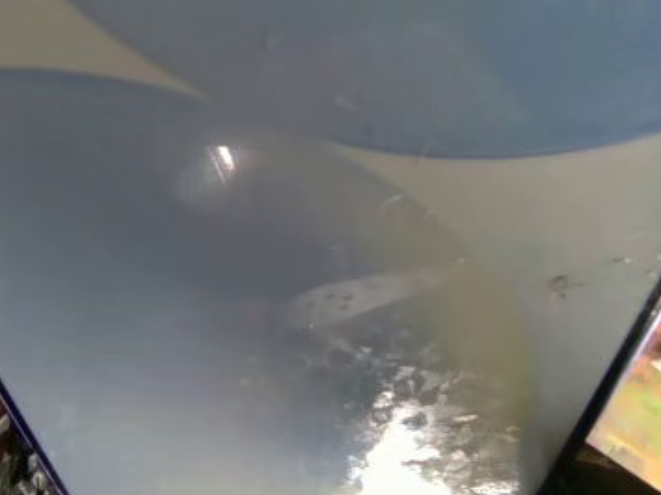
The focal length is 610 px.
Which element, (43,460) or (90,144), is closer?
(90,144)

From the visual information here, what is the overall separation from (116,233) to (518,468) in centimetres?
6.1

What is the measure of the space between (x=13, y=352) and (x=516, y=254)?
0.059m

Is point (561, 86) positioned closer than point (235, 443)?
Yes

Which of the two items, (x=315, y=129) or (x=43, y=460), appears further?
(x=43, y=460)

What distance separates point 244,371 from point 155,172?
0.092 ft

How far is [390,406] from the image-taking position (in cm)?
7.6

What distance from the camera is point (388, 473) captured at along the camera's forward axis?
0.084 meters

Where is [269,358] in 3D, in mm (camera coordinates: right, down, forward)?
(-7, 13, 72)

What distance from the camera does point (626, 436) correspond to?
1.111 metres

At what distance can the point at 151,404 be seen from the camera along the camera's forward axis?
3.02 inches

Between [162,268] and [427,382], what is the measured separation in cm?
3.4

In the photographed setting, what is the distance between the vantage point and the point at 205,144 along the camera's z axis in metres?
0.057

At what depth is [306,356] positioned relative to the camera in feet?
0.234

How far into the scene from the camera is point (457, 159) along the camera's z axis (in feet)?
0.190

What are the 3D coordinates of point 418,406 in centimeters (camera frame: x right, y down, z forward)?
(1.1, 2.0, 7.6)

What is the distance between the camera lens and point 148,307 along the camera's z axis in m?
0.068

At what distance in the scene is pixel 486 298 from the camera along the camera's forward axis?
0.067 meters

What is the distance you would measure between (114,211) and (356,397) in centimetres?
3.7

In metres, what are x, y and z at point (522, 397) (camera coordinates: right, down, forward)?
(0.023, 0.018, 0.075)
